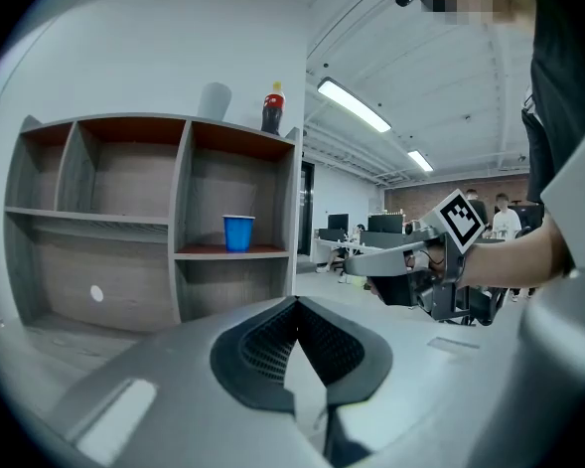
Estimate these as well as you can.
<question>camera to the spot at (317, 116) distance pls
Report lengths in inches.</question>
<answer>Around 82 inches</answer>
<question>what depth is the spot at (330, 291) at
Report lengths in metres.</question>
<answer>Around 2.34 metres</answer>
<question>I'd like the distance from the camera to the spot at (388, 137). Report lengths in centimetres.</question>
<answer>Around 213 centimetres</answer>
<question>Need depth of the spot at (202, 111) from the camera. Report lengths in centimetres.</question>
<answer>Around 25 centimetres</answer>
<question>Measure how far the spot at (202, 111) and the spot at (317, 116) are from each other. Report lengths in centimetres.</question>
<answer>Around 257 centimetres</answer>
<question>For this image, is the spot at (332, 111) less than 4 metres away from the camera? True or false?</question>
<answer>True</answer>
